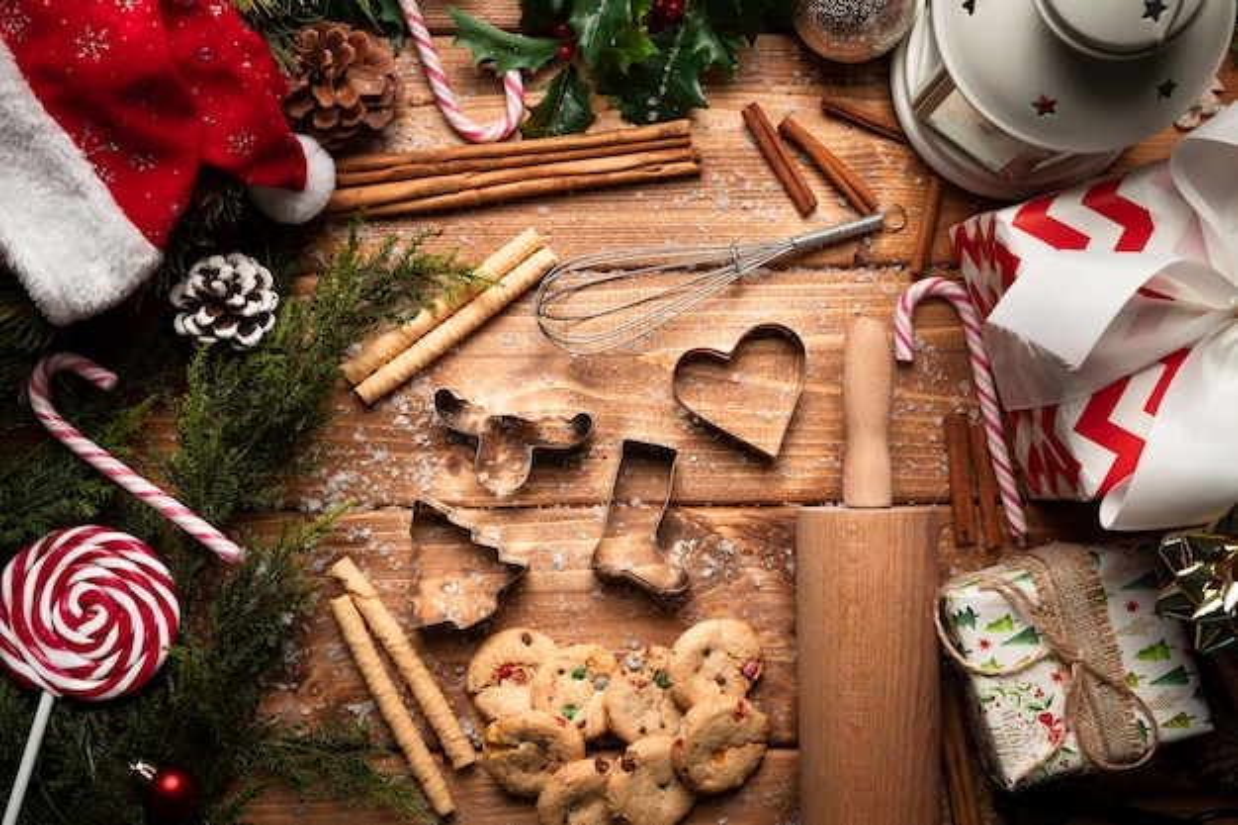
### Tell me how long the metal whisk is, end to end. Roughly is fine. Write numbers in words.
Twenty centimetres.

### Measure longest side of the cinnamon stick at (x=493, y=179). Roughly is fine. Write numbers in words.
Nineteen centimetres.

### What's the end-to-end length of the wafer roll cookie at (x=392, y=705)? Roughly is fine. Write numbers in words.
Twelve centimetres.

### Does the width of the metal whisk exceed 5 centimetres?
Nope.

### Can you estimate how wide the wafer roll cookie at (x=392, y=705) actually is? Roughly is fine. Write numbers in words.
One centimetre.

### Compared to 20 centimetres, is the gift box with christmas tree print at (x=1070, y=661) wider?
Nope.

